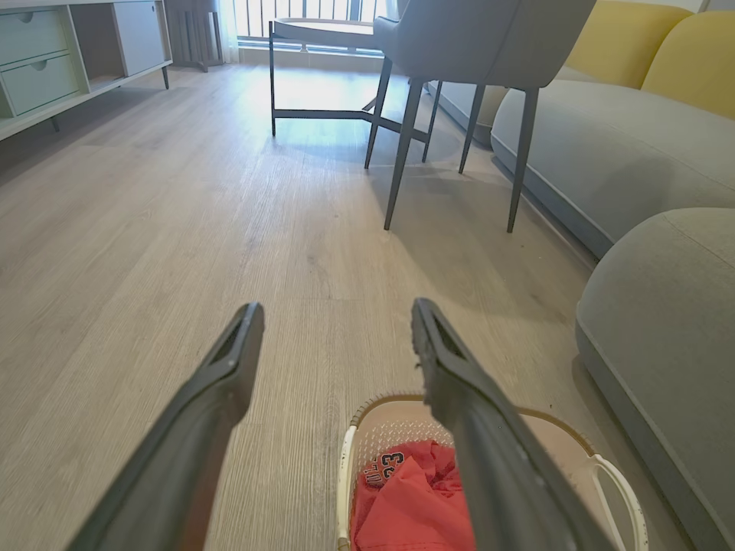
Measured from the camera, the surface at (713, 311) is eighteen inches away.
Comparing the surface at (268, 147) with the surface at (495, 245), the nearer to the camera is the surface at (495, 245).
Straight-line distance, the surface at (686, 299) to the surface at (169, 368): thirty-two inches.
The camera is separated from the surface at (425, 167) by sixty inches.
